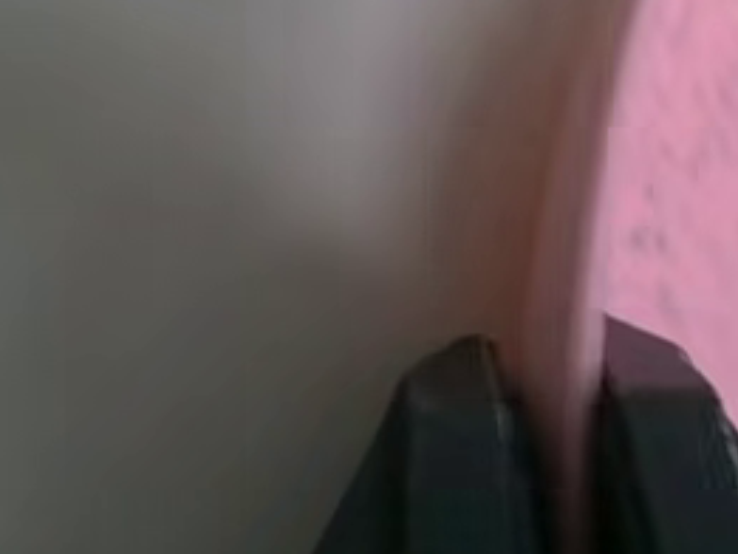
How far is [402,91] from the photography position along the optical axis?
0.11 metres

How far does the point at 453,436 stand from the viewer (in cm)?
7.1

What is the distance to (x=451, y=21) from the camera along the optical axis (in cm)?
11.4

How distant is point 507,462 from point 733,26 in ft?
0.26

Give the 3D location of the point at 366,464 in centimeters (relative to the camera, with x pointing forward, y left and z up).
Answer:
(7.1, 0.0, -1.2)

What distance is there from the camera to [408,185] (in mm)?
107

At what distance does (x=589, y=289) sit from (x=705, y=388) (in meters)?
0.01

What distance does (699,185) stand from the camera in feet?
0.39

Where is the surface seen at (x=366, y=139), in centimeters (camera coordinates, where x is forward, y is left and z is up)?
(10.6, 0.0, 1.3)

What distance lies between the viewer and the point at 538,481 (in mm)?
75

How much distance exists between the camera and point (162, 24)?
97mm

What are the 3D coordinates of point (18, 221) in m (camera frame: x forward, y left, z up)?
(0.088, 0.027, 0.004)

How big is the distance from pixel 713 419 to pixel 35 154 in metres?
0.06

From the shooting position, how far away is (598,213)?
93mm

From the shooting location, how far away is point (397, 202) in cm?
10.6

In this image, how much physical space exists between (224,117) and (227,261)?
0.51 inches

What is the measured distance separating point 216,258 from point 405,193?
21 mm
